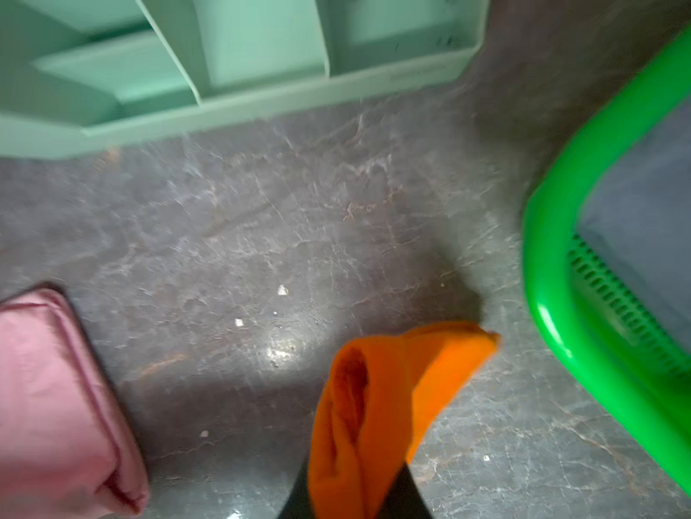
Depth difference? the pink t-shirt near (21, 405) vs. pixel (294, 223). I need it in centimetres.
About 5.8 cm
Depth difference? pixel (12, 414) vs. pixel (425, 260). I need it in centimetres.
About 7.1 cm
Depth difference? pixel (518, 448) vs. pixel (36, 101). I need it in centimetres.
About 8.2 cm
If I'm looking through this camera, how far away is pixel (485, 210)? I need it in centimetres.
About 20.5 cm
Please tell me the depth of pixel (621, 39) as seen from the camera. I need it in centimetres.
About 17.4 cm
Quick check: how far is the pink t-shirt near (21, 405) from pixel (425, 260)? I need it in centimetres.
About 39.6 cm
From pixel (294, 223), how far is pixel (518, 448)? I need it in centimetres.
About 25.2 cm
